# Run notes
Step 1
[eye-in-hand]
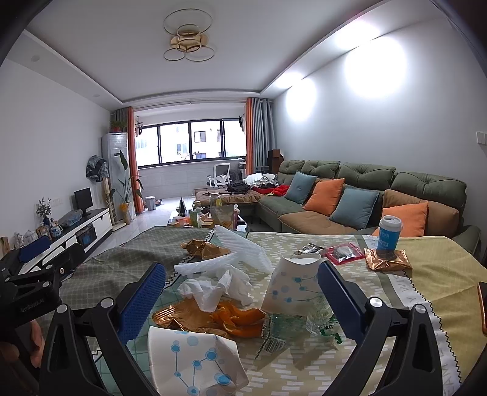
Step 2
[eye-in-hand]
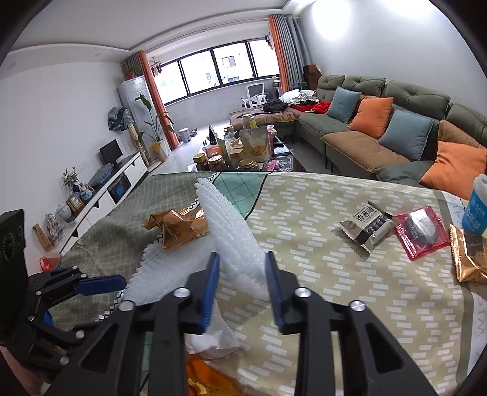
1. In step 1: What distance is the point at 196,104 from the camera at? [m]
3.61 meters
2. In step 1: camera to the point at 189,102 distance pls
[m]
3.41 meters
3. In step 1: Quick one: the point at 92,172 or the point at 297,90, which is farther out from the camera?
the point at 297,90
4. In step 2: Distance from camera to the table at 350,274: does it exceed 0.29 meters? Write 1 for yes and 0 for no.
0
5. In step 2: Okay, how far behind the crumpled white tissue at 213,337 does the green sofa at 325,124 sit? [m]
1.39 meters
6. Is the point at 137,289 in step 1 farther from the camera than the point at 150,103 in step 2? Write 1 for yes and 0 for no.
0
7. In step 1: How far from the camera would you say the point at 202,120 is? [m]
4.65 meters
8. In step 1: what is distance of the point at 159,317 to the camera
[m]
0.19 meters
